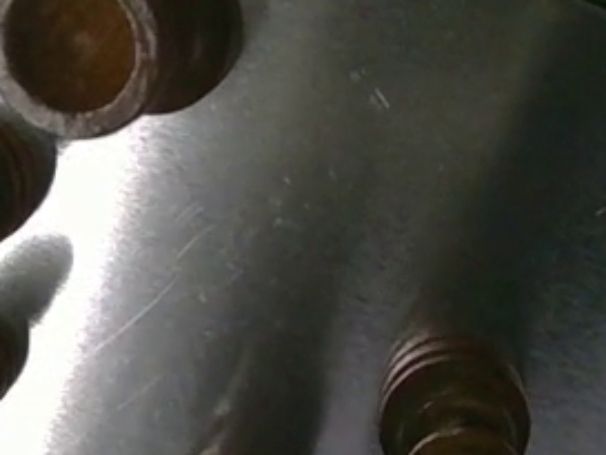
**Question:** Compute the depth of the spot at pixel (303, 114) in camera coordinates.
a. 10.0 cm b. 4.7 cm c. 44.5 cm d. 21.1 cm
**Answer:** a

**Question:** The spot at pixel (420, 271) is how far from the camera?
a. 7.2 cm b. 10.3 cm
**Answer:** b

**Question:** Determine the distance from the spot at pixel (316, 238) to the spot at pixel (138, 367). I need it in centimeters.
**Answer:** 2.5 cm

